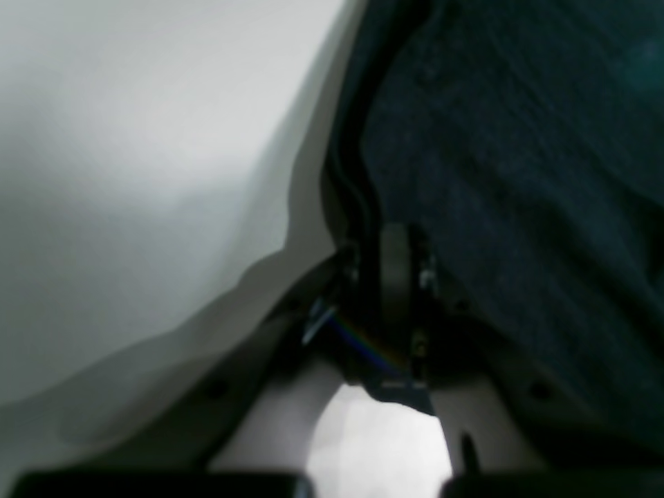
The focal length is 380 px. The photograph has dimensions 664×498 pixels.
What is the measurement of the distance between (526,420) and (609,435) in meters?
0.011

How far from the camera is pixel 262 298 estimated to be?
12.1cm

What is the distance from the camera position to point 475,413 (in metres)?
0.067

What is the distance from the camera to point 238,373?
6.8 centimetres

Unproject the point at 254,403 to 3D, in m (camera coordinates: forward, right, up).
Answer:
(0.062, -0.012, -0.025)

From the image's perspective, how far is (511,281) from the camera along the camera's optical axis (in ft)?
0.467

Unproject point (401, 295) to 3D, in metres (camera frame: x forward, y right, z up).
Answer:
(0.095, 0.018, -0.012)

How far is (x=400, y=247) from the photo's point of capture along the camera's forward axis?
10.0cm

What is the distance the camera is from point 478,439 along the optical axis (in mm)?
67

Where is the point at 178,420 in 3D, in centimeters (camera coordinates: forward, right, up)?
(5.9, -2.3, -2.6)

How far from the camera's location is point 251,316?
12.0 centimetres

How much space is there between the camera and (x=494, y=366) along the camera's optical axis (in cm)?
6.3

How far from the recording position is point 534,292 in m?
0.143
